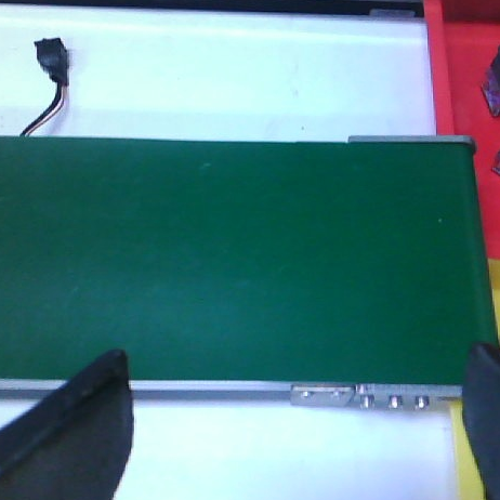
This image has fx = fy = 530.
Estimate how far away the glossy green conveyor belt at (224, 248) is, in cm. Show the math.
Real size ≈ 14.0 cm
Endpoints: (223, 379), (225, 143)
Size in pixels = sqrt((225 - 223)^2 + (379 - 143)^2) = 236 px
Distance = focal length * real size / size in pixels = 530 * 14.0 / 236 = 31.4 cm
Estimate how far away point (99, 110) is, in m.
0.418
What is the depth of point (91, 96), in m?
0.423
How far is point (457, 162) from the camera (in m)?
0.325
